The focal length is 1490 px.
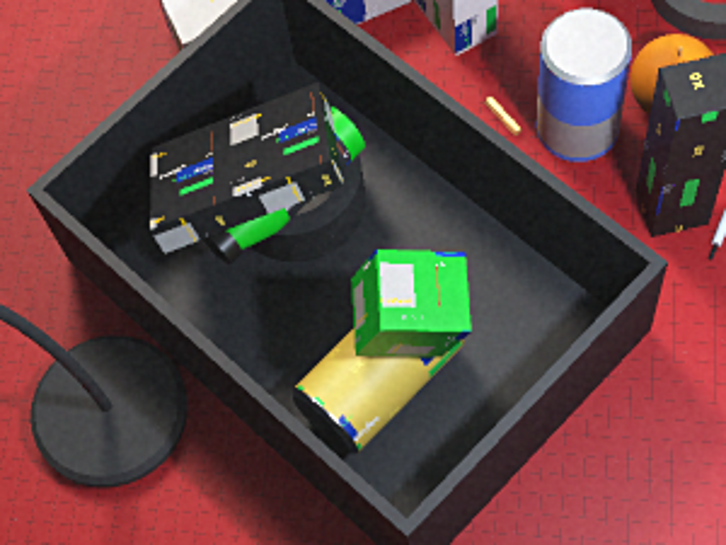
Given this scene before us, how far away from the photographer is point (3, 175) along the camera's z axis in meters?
1.228

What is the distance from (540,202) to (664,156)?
0.093 meters

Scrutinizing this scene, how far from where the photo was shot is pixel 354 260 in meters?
1.167

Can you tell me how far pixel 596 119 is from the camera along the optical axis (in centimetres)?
113.0

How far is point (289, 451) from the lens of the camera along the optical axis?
3.479 feet

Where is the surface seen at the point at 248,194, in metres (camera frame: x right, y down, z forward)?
(-0.080, -0.054, 1.040)

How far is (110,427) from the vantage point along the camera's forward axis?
110.7cm

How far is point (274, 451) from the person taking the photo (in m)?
1.108

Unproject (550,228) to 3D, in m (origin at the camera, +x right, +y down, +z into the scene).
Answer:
(0.139, -0.032, 1.104)

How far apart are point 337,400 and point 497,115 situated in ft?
0.981

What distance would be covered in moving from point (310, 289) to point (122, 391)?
0.543ft

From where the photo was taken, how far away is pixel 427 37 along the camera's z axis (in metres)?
1.252

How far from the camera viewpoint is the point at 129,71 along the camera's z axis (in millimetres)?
1261

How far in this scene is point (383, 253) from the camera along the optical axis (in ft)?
3.288

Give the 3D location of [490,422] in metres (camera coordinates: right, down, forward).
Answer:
(0.094, 0.111, 1.102)
